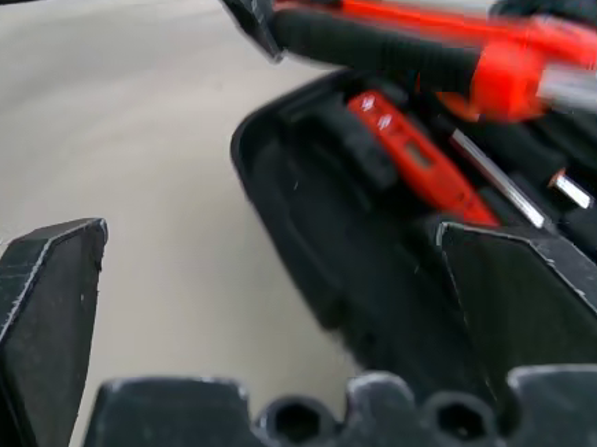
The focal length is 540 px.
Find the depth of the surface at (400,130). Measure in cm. Around 25.0 cm.
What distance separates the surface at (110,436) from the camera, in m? I'd say 0.046 m.
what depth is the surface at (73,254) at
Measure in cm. Roughly 8.1 cm from the viewpoint.
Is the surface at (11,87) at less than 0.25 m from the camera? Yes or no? no
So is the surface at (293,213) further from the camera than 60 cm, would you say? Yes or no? no
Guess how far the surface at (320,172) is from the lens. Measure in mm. Roughly 254 mm.
